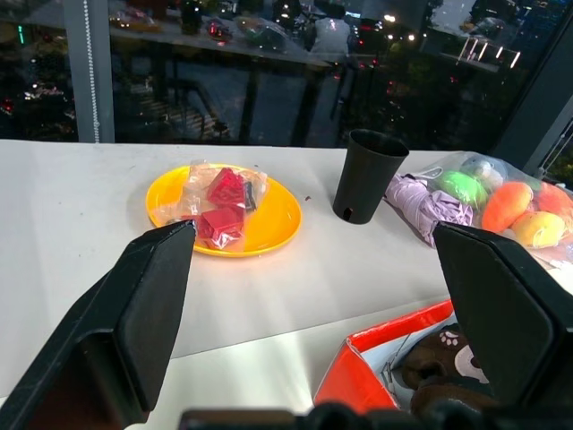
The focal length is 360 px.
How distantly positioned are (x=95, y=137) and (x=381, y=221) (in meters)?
0.545

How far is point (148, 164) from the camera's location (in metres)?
0.478

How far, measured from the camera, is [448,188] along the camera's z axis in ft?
1.789

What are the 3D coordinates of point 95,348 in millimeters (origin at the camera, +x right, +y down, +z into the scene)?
(-32, 23, 59)

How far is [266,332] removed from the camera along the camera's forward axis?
0.997 feet

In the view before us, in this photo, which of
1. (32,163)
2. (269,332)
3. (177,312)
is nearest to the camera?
(177,312)

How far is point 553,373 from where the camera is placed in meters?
0.062

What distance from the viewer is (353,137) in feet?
1.453

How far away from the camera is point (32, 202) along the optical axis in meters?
0.369

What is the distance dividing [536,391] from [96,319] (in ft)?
0.266

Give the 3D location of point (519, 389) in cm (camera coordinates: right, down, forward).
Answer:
(4.6, 3.4, 6.8)

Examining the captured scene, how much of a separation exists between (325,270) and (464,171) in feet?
1.075

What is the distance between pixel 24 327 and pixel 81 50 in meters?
0.511

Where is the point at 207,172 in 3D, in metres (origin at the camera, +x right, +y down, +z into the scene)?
(-0.094, -0.052, 0.425)

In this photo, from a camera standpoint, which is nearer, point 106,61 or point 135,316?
point 135,316

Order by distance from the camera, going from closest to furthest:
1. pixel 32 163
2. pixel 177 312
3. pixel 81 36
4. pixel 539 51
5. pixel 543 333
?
pixel 543 333, pixel 177 312, pixel 32 163, pixel 81 36, pixel 539 51

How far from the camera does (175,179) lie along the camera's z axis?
0.421m

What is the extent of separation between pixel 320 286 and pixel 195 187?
181mm

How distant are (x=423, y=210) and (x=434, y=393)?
0.296 metres

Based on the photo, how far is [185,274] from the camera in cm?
9.5

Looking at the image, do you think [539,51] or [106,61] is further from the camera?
[539,51]

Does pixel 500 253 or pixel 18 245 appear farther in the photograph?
pixel 18 245

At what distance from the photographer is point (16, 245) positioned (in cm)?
32.0
